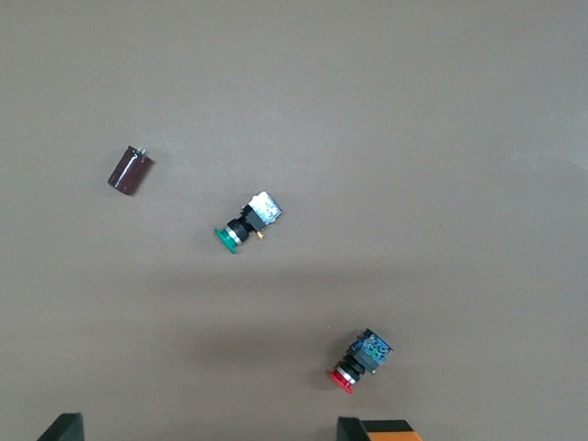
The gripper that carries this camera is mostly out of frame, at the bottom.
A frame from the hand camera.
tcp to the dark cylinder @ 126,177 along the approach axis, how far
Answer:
35.4 cm
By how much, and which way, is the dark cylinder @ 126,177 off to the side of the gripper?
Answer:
12.0 cm left
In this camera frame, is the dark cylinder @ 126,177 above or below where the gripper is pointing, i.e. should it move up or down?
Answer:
up
